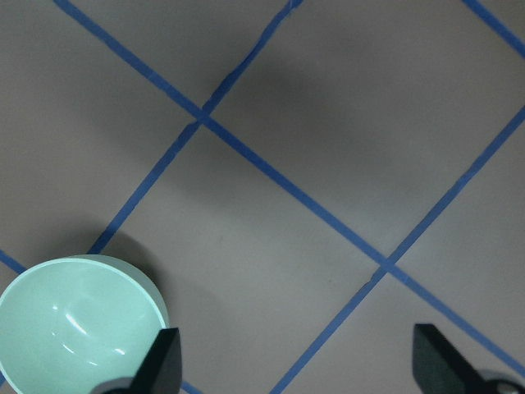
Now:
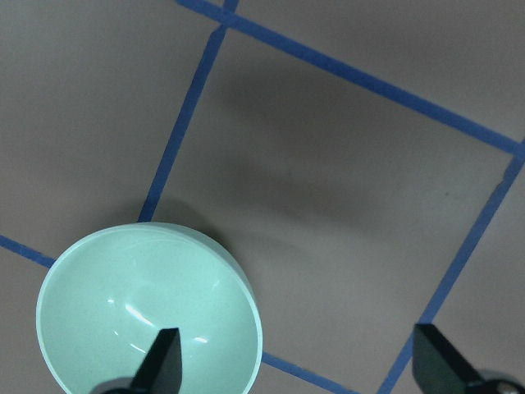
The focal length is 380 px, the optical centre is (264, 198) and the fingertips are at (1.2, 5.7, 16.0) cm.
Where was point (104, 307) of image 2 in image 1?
[49, 311]
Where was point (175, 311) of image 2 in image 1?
[105, 324]
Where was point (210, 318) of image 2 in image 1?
[131, 335]
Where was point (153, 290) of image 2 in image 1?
[91, 305]
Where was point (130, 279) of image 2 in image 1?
[74, 292]
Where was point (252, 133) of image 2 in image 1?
[199, 204]
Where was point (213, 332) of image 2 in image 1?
[131, 346]
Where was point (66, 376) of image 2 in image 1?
[5, 359]
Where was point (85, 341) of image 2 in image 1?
[27, 335]
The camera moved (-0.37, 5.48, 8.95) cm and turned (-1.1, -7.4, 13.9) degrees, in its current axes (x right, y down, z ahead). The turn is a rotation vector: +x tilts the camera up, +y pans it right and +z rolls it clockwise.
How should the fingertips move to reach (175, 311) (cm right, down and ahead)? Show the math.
Same point in image 1: (105, 324)
Lens distortion: small
Corrected for the turn = (105, 324) rotated by (1.1, 7.4, -13.9) degrees = (192, 338)
Disparity in y = 338 − 311 = 27 px
Pixels from centre = 338 − 198 = 140 px
Depth = (focal length × move down − pixels from centre × move ahead) ÷ disparity = (380 × 5.48 − 140 × 8.95) ÷ 27 = (2082.4 − 1253) ÷ 27 = 829.4 ÷ 27 = 30.7 cm
Right of the camera = (x − centre x) × depth ÷ focal length = (175 − 264) × 30.7 ÷ 380 = -7.2 cm
Down from the camera = (y − centre y) × depth ÷ focal length = (311 − 198) × 30.7 ÷ 380 = 9.1 cm
Offset = (right, down, depth) − fingertips = (-7.2, 9.1, 30.7) − (1.2, 5.7, 16.0) = (-8.4, 3.4, 14.7) cm
Would the fingertips close on that exact spot? no
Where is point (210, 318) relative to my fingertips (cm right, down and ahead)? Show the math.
Same point in image 1: (131, 335)
Lens distortion: small
Corrected for the turn = (131, 335) rotated by (1.1, 7.4, -13.9) degrees = (218, 344)
Disparity in y = 344 − 318 = 26 px
Pixels from centre = 344 − 198 = 146 px
Depth = (focal length × move down − pixels from centre × move ahead) ÷ disparity = (380 × 5.48 − 146 × 8.95) ÷ 26 = (2082.4 − 1306.7) ÷ 26 = 775.7 ÷ 26 = 29.8 cm
Right of the camera = (x − centre x) × depth ÷ focal length = (210 − 264) × 29.8 ÷ 380 = -4.2 cm
Down from the camera = (y − centre y) × depth ÷ focal length = (318 − 198) × 29.8 ÷ 380 = 9.4 cm
Offset = (right, down, depth) − fingertips = (-4.2, 9.4, 29.8) − (1.2, 5.7, 16.0) = (-5.4, 3.7, 13.8) cm
Would the fingertips close on that exact spot? no
